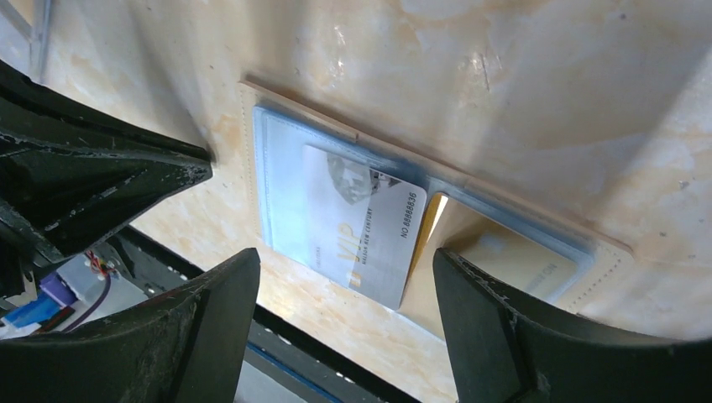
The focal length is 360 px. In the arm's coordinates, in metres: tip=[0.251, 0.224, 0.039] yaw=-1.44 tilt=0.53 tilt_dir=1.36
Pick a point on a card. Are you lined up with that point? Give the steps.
Card: pixel (364, 206)
Where the gripper would land: (371, 222)
Error right in the picture ≈ -0.003 m
Error up in the picture ≈ 0.008 m
Picture right, in the arm's axes = (cos(yaw), sin(yaw)) = (cos(-1.44), sin(-1.44)) = (0.130, -0.991)
Picture up, in the arm's axes = (-sin(yaw), cos(yaw)) = (0.991, 0.130)
Move = error right * picture right + error up * picture up = -0.003 * (0.130, -0.991) + 0.008 * (0.991, 0.130) = (0.008, 0.004) m
New position = tip + move = (0.251, 0.224) + (0.008, 0.004) = (0.259, 0.228) m
Distance to move = sqrt(0.008^2 + 0.004^2) = 0.009 m
Lined up (within 0.02 m)? 0.009 < 0.02, so yes
